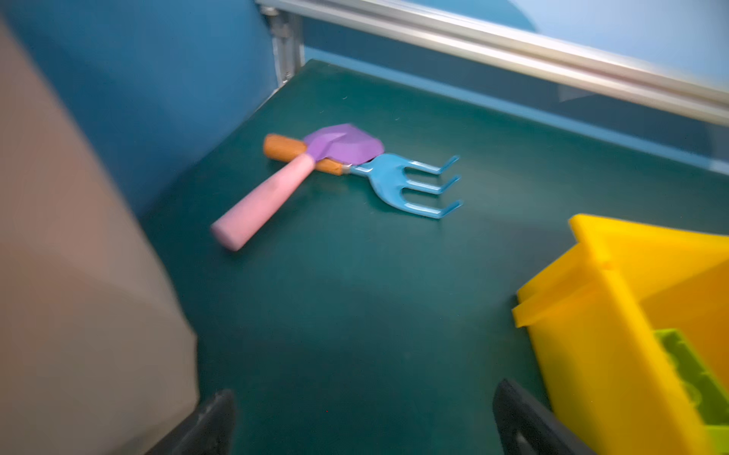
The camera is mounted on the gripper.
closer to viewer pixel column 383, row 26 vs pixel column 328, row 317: pixel column 328, row 317
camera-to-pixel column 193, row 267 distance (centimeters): 19.1
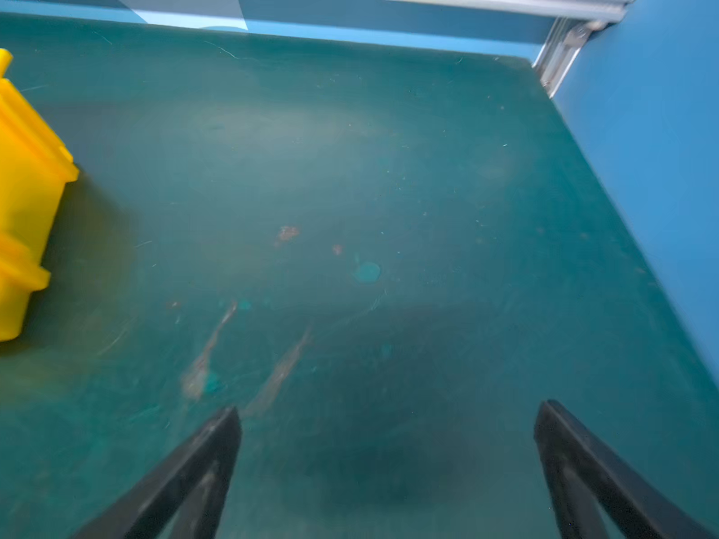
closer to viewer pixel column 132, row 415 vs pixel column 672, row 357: pixel column 132, row 415
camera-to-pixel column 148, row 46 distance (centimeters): 34.6
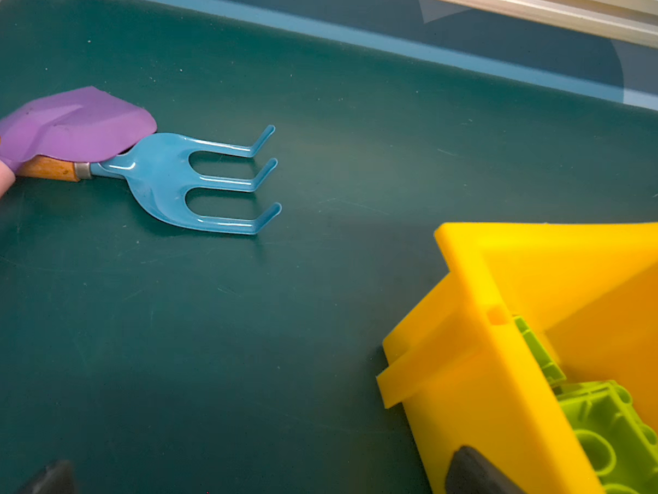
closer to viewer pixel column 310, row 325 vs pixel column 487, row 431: pixel column 487, row 431
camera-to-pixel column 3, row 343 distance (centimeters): 13.5
